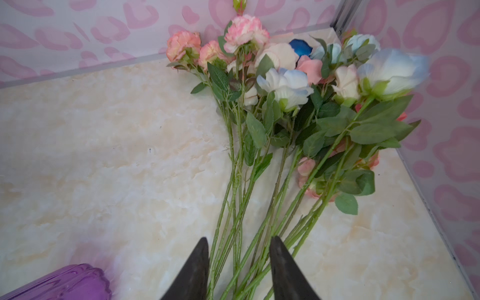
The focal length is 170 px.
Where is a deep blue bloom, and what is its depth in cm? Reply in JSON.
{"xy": [302, 49], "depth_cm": 31.6}
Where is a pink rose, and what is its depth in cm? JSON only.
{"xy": [245, 30], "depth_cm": 26.7}
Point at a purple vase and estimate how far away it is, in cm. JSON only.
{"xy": [79, 281], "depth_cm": 22.8}
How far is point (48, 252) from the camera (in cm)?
27.3
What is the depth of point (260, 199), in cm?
29.4
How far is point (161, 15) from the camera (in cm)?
35.3
